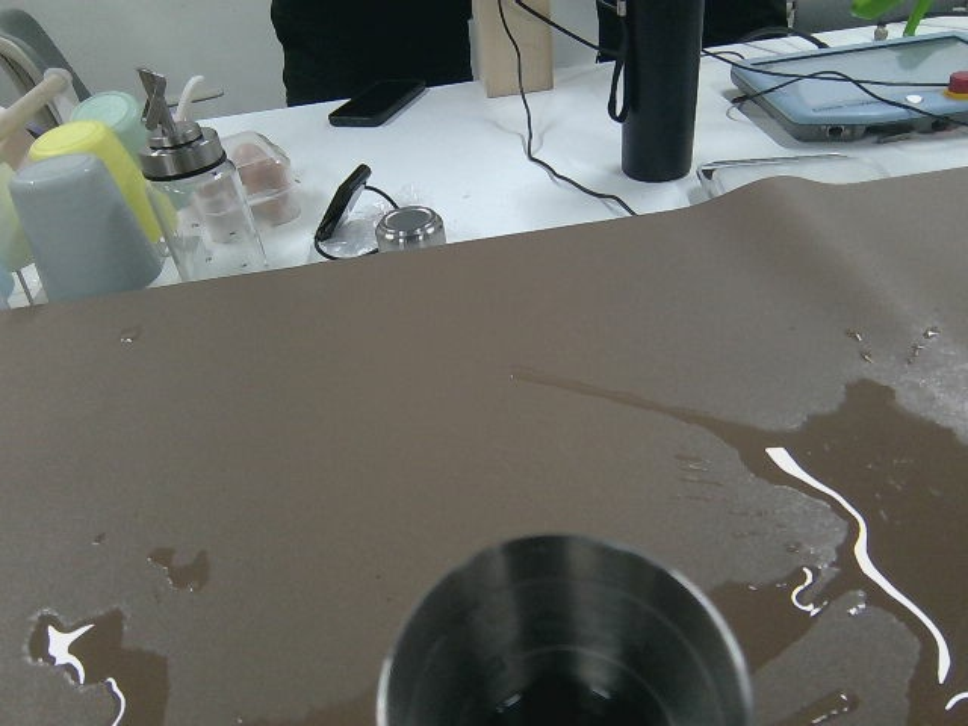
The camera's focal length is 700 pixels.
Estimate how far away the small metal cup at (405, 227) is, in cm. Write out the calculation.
True span ≈ 5.4 cm
Edges: (375, 231), (441, 223)
Span in the image = √((441 − 375)² + (231 − 223)²) = 66 px
Depth = focal length × true span / span in the image = 700 × 5.4 / 66 = 57.3 cm
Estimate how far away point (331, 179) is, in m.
0.795
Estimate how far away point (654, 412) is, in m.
0.296
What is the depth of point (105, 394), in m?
0.344
